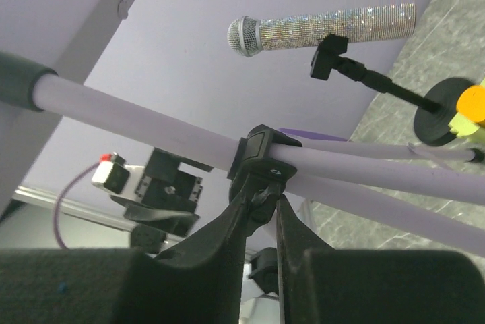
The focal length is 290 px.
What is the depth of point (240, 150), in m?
0.161
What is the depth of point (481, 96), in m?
0.352
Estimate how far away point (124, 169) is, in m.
0.469
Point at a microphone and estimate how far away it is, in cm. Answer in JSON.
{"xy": [382, 23], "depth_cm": 33.5}
